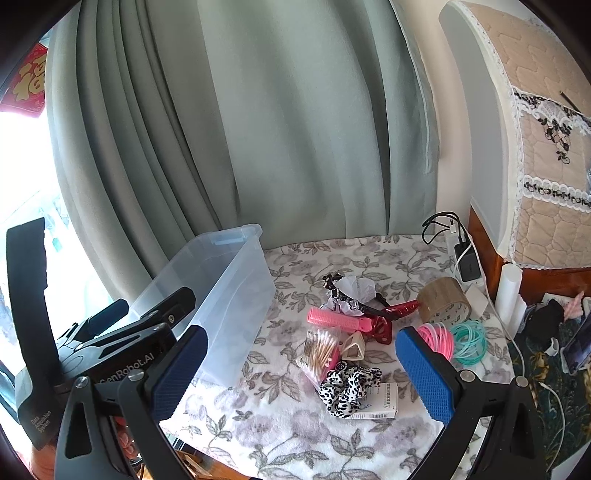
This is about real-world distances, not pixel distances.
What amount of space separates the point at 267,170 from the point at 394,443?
56.9cm

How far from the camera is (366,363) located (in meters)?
0.315

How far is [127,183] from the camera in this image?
33.3 centimetres

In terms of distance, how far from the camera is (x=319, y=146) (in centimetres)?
45.8

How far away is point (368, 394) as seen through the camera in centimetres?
25.1

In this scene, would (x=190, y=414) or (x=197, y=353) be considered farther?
(x=190, y=414)

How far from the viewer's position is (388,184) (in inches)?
17.94

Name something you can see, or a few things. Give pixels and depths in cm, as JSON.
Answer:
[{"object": "swab bag", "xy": [320, 351], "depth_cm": 30.6}]

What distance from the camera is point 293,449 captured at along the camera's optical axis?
230 mm

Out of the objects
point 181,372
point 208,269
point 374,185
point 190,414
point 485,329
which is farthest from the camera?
point 208,269

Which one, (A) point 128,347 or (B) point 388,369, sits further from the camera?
(B) point 388,369

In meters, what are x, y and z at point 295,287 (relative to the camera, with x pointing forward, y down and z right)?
(0.513, 0.063, -0.009)

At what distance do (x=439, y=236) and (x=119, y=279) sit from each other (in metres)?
0.728

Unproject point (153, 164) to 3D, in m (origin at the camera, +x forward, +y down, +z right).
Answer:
(0.435, -0.233, -0.356)

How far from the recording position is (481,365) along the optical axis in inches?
9.09

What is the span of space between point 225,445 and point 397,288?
1.378 feet

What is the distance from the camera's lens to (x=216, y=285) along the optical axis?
1.026 feet

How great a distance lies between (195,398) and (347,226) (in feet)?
1.676
